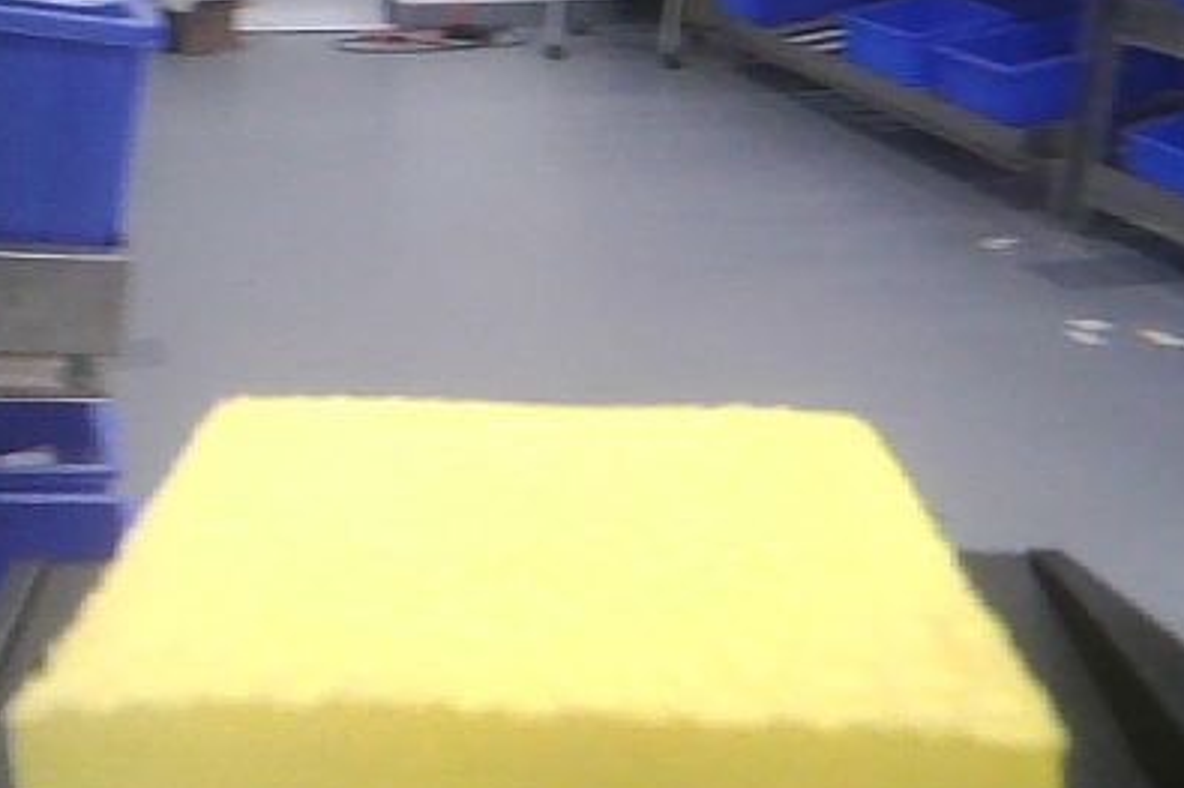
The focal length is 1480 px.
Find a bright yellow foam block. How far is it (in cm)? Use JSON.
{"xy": [523, 576], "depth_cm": 8.2}
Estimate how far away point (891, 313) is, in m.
3.114
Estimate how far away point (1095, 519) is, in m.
2.302
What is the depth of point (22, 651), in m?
0.102
